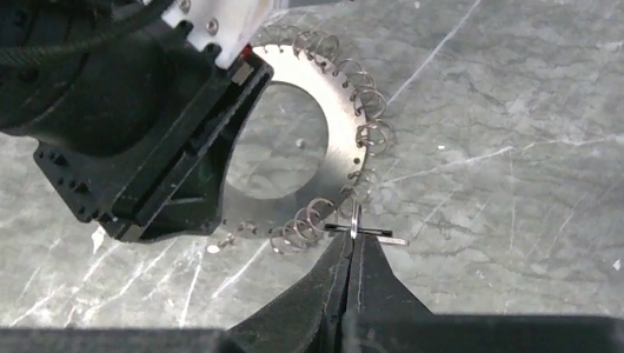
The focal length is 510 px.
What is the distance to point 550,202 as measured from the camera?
0.32 meters

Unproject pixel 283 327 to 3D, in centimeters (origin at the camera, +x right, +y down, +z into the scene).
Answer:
(-0.4, 2.3, 7.9)

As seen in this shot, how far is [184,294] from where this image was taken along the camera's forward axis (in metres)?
0.36

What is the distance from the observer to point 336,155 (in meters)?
0.36

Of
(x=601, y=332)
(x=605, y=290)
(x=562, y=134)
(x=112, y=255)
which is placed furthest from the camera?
(x=112, y=255)

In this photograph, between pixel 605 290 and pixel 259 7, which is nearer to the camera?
pixel 259 7

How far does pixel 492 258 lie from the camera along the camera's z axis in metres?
0.32

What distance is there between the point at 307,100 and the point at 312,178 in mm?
57

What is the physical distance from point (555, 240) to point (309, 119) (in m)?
0.19

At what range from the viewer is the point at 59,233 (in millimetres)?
395

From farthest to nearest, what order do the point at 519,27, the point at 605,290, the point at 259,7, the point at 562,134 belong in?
the point at 519,27
the point at 562,134
the point at 605,290
the point at 259,7

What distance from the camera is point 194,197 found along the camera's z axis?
0.27 meters

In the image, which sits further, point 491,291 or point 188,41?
point 491,291

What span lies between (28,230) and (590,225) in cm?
39.6

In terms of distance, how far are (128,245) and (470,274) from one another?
9.42 inches

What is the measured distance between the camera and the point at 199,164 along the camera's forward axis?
0.26 metres

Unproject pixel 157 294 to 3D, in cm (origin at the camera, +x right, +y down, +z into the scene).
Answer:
(-10.6, 8.2, 36.8)

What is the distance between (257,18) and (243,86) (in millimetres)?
31

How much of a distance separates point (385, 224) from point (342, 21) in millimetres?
152

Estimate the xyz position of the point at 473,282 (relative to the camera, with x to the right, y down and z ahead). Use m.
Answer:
(0.104, 0.069, 0.318)

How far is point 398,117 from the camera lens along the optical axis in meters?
0.35

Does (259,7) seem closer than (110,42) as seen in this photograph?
No

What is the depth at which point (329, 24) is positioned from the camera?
378 millimetres
